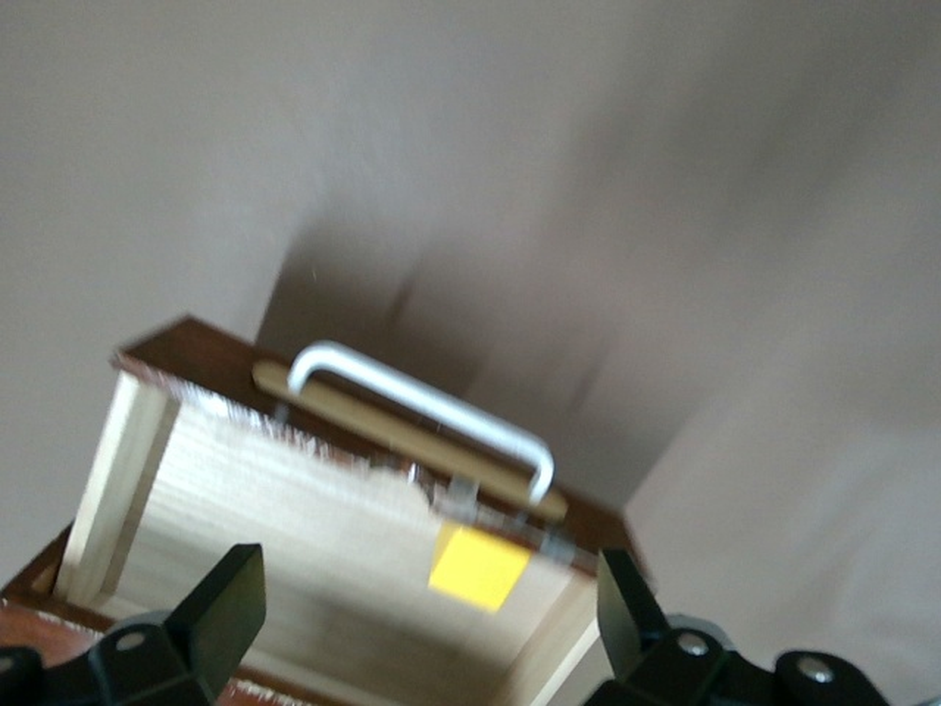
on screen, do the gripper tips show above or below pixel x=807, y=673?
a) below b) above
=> b
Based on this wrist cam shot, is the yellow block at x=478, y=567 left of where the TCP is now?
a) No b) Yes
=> a
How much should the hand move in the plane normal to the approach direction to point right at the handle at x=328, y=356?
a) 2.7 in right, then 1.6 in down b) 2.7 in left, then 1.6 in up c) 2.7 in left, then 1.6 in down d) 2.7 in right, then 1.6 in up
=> b
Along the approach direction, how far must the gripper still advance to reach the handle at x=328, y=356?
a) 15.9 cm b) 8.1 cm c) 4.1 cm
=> a
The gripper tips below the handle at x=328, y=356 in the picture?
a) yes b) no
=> a
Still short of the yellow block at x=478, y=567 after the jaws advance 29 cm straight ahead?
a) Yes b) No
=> b
